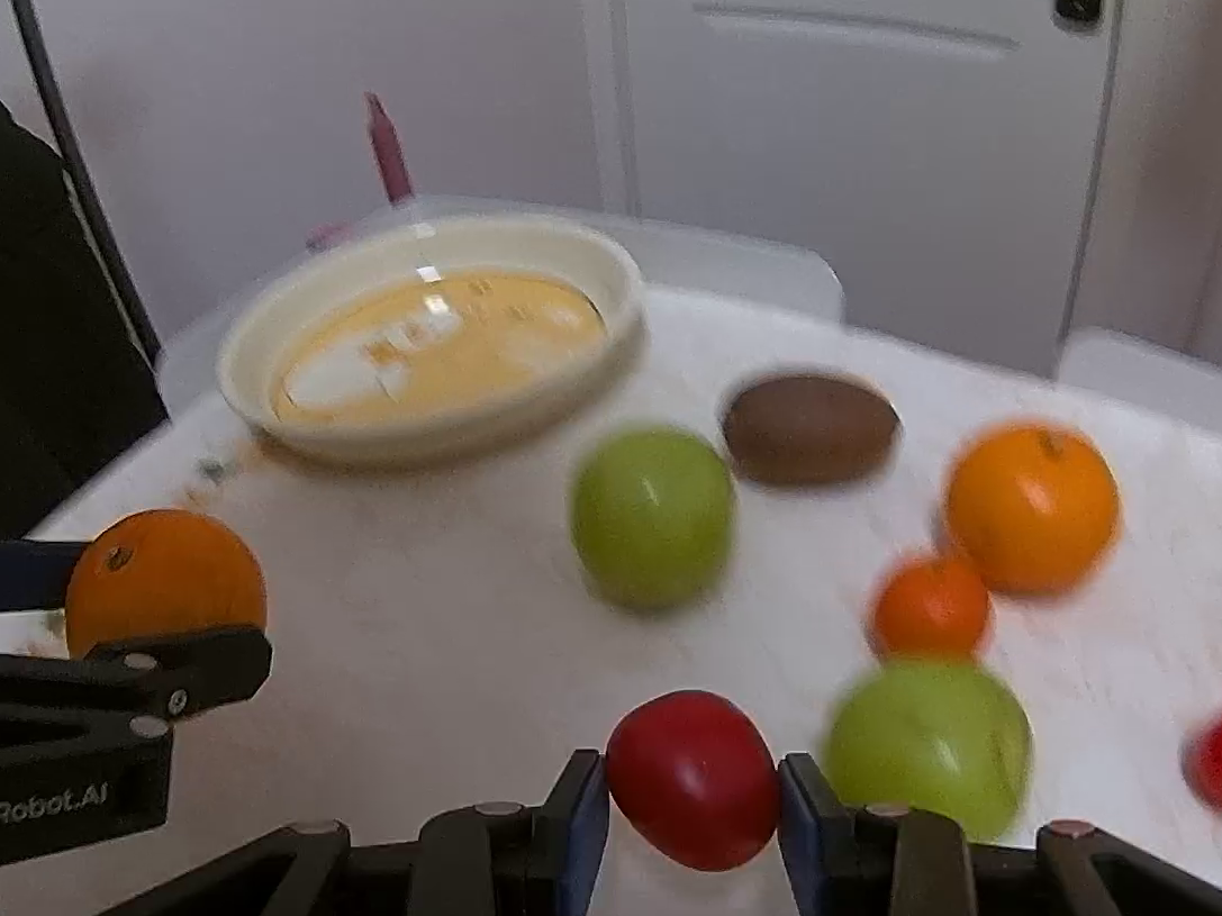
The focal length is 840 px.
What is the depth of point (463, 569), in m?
0.289
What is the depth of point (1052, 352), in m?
1.208
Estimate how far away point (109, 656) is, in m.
0.140
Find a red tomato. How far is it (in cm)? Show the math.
Position in the image: (694, 778)
Opposite edges: (650, 701), (742, 865)
Span in pixels = √((742 − 650)² + (865 − 701)²) = 188 px
Actual span ≈ 3.2 cm
Depth = focal length × actual span ÷ span in pixels = 840 × 3.2 ÷ 188 = 14.3 cm
